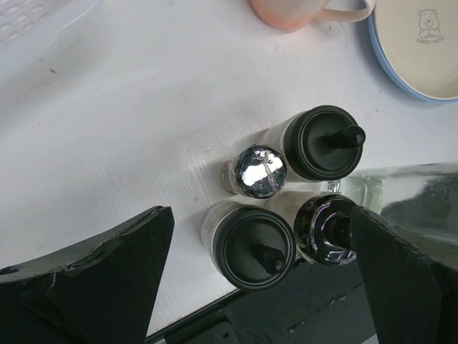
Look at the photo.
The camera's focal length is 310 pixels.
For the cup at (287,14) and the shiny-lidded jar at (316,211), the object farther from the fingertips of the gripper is the cup.
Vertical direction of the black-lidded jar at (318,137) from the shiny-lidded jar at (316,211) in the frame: up
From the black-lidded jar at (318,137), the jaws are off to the left as seen in the photo.
